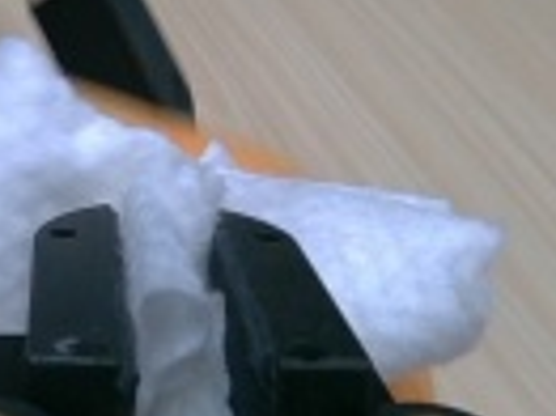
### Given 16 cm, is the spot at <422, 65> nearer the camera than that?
Nope

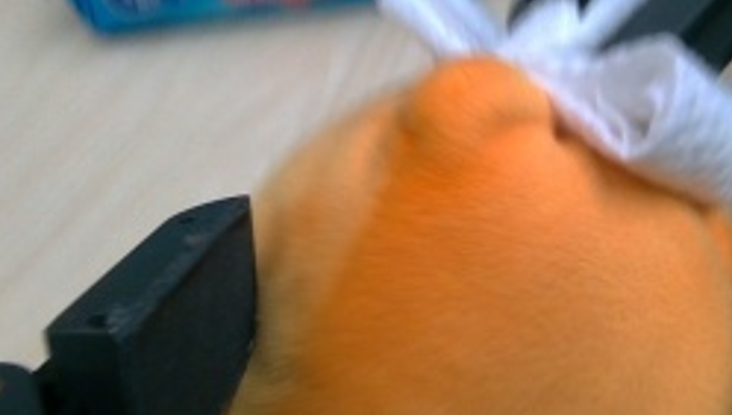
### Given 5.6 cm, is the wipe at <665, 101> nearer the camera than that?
Nope

